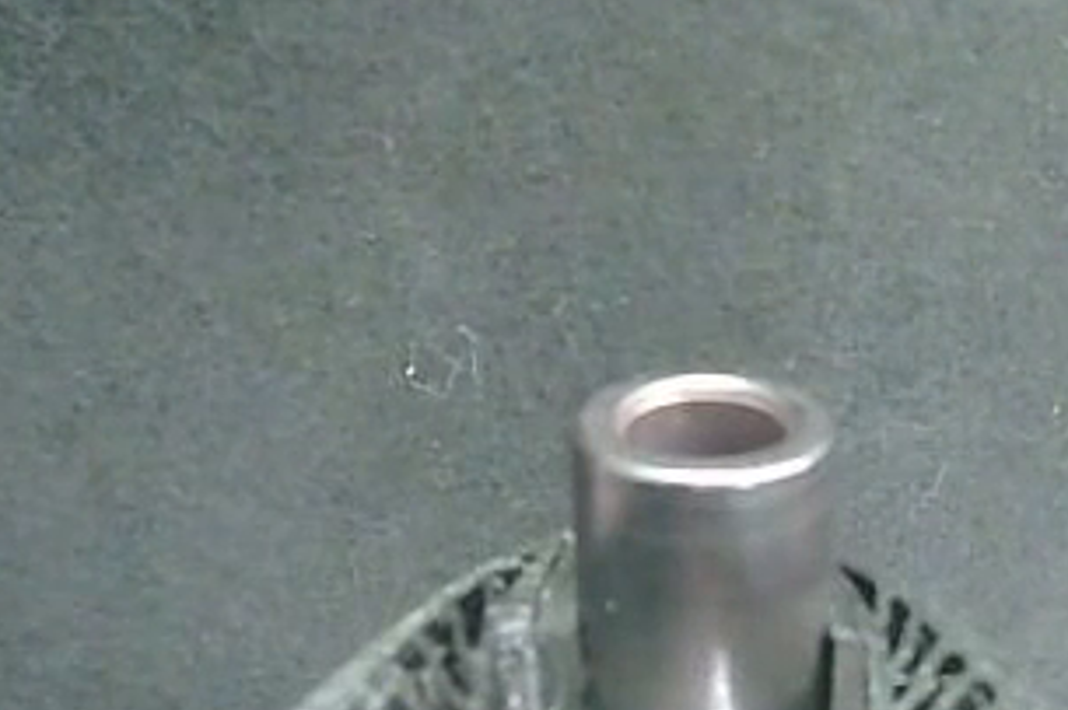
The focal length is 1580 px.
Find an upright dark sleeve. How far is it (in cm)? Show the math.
Pixel: (705, 498)
Endpoints: (583, 640), (824, 640)
Apparent size = 824 - 583 = 241 px
True size: about 1.8 cm
Depth = focal length * true size / apparent size = 1580 * 1.8 / 241 = 11.8 cm
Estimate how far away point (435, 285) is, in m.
0.226
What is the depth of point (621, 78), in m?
0.229
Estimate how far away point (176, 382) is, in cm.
22.1
